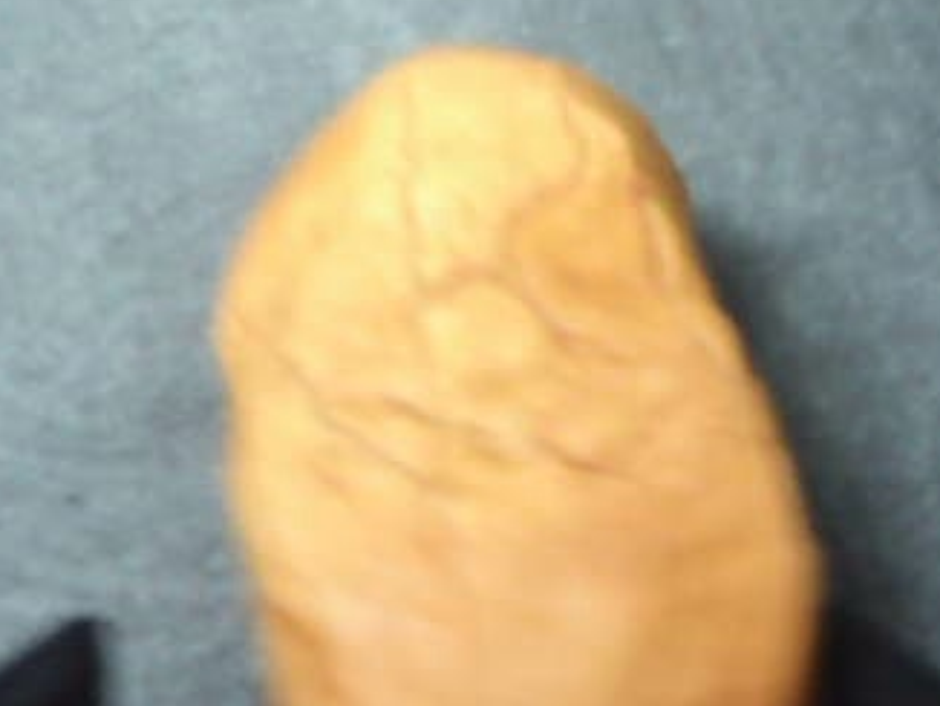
Under 54 mm from my fingertips to the potato?
yes
